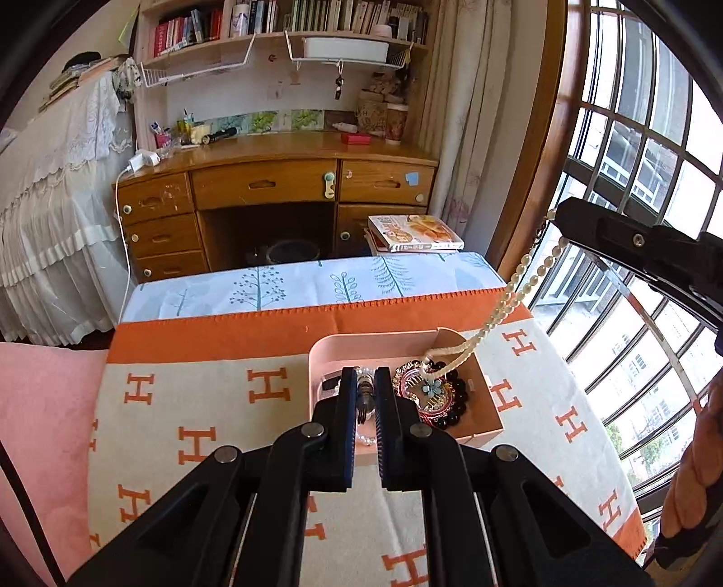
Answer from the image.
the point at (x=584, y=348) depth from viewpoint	58.8 centimeters
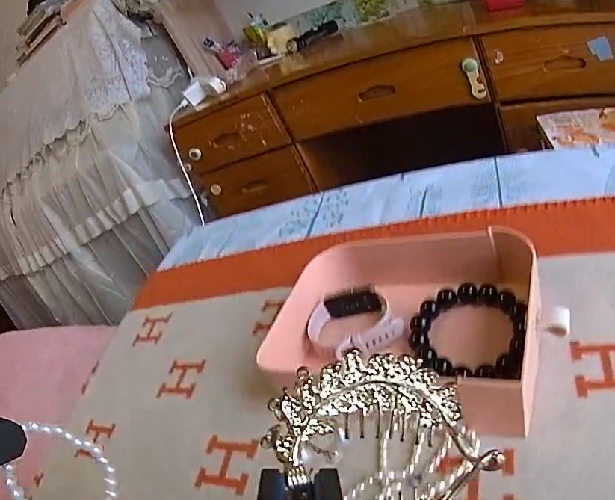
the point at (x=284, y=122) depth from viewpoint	111.3 centimeters
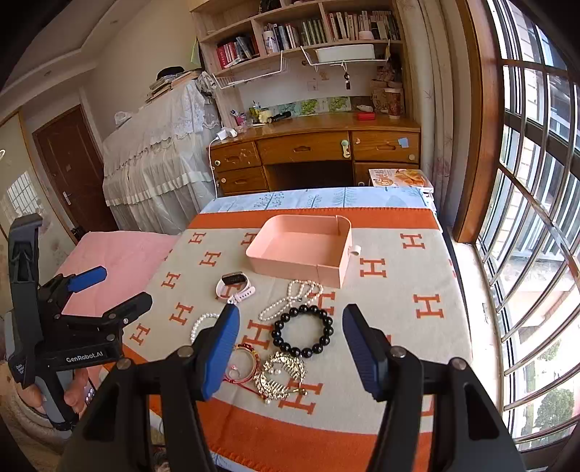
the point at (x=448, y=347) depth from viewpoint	23.0 centimeters
